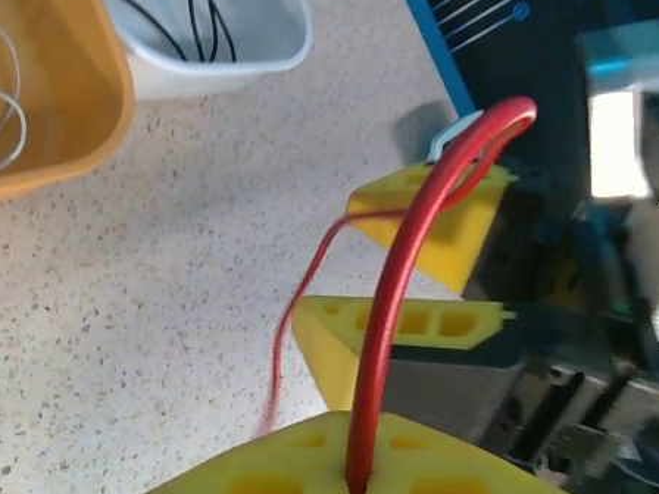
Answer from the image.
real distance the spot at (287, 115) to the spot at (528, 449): 0.339 m
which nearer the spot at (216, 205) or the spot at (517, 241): the spot at (517, 241)
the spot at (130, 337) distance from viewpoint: 0.310 m
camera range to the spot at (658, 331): 0.158 m
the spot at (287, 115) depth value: 0.445 m
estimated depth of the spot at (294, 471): 0.072 m
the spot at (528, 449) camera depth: 0.158 m
